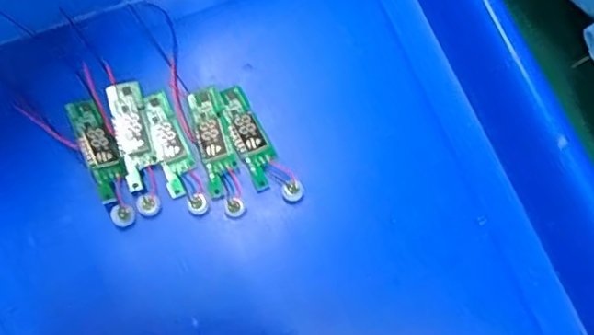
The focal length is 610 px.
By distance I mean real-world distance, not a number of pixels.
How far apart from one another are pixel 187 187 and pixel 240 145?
0.025m

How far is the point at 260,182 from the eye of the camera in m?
0.227

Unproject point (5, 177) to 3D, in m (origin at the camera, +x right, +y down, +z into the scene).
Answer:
(-0.111, 0.004, 0.232)

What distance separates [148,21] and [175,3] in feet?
0.044

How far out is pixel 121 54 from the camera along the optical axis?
0.250 m

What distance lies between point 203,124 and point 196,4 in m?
0.057

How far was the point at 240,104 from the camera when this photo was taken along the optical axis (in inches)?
9.31

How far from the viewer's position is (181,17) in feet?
0.828

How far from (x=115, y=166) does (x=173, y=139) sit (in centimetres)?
2.3

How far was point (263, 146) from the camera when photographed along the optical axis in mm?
229

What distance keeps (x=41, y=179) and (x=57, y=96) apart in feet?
0.110

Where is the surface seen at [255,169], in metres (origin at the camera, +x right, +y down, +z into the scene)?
(-0.016, 0.001, 0.228)

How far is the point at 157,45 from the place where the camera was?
0.825 feet

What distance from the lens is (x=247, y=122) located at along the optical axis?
0.232 metres

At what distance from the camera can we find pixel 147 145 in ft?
0.747

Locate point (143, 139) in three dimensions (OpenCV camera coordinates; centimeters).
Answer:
(-5.7, -1.0, 22.8)

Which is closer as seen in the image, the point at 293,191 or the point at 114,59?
the point at 293,191

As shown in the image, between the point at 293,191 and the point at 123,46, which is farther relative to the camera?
the point at 123,46

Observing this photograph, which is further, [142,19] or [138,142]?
[142,19]

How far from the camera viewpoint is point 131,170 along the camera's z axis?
0.225 metres

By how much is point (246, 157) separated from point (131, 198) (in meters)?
0.045
